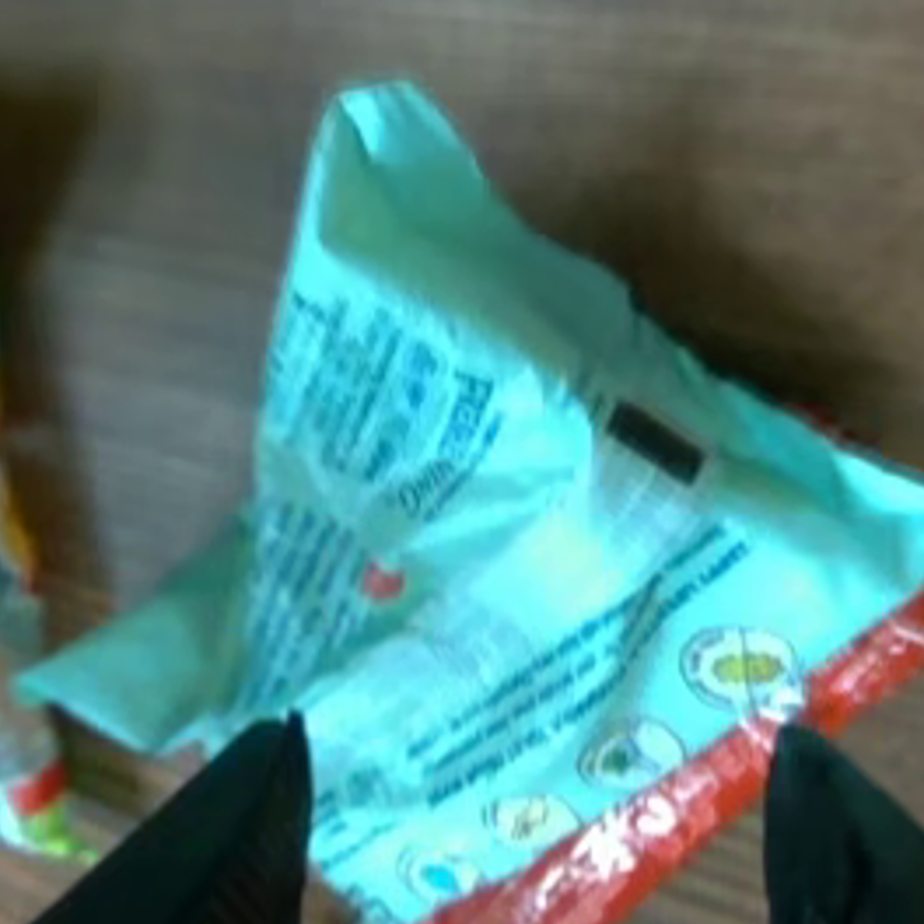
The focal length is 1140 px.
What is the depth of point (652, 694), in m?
0.127
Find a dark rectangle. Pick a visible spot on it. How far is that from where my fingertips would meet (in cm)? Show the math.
Where the fingertips would meet: at (532, 774), depth ≈ 9.5 cm
Dark rectangle: at (642, 432), depth ≈ 11.2 cm
Ahead = object depth − fingertip depth = 11.2 − 9.5 = 1.7 cm
Right of the fingertips ≈ 1.1 cm
Down from the fingertips ≈ -2.8 cm
Distance = √(ahead² + right² + down²) = √(1.7² + 1.1² + (-2.8)²) = 3.5 cm
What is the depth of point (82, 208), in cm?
17.8
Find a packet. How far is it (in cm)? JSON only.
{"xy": [558, 568], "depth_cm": 11.5}
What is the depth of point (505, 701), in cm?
13.0
